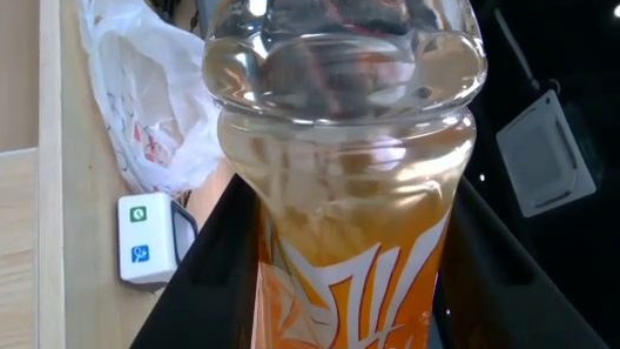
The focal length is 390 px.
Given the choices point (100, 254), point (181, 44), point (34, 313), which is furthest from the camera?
point (181, 44)

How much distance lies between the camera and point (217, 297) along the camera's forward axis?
77mm

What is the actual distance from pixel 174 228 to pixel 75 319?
146 millimetres

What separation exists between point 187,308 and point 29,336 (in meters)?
0.29

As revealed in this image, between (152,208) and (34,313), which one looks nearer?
(34,313)

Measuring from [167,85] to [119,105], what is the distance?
0.652 feet

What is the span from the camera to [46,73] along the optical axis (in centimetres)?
36.7

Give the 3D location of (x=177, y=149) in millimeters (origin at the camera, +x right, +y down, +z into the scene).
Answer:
(-234, -43, 692)

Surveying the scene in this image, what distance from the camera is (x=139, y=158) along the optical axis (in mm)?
527

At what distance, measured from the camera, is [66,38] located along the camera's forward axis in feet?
1.33

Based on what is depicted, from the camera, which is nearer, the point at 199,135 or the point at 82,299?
the point at 82,299

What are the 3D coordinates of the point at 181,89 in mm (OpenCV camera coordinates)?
(-235, -154, 715)

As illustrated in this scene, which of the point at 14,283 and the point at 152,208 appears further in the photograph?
the point at 152,208

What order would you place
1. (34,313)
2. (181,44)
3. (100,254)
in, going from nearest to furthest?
1. (34,313)
2. (100,254)
3. (181,44)

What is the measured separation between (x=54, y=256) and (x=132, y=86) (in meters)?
0.38

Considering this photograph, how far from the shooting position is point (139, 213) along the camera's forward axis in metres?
0.43

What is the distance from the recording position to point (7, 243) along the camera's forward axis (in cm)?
30.9

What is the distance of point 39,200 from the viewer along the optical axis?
323 mm

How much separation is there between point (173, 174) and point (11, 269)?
0.28 metres

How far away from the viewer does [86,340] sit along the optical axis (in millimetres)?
329

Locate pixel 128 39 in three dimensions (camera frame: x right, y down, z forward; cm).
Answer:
(-27.2, -20.2, 58.8)

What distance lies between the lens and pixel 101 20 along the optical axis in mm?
460

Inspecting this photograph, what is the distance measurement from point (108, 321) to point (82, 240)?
0.08 meters
